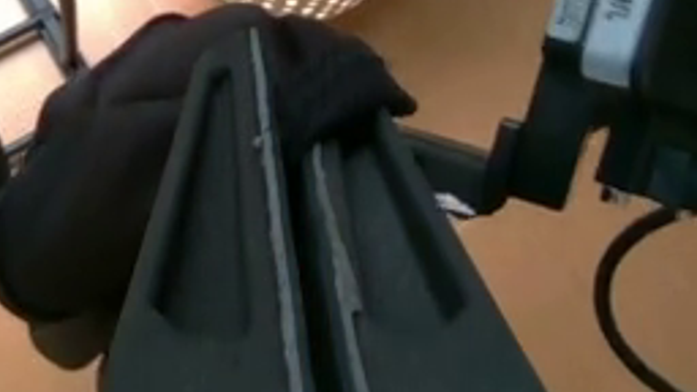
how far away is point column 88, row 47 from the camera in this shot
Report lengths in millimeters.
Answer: Approx. 1393 millimeters.
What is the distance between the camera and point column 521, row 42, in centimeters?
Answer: Approx. 162.1 centimeters.
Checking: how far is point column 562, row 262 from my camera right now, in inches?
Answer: Approx. 60.8 inches.
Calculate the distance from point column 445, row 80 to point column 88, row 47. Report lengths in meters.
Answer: Approx. 0.615 meters.
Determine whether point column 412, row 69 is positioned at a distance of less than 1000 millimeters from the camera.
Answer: No.
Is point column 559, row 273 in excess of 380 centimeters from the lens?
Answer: No.
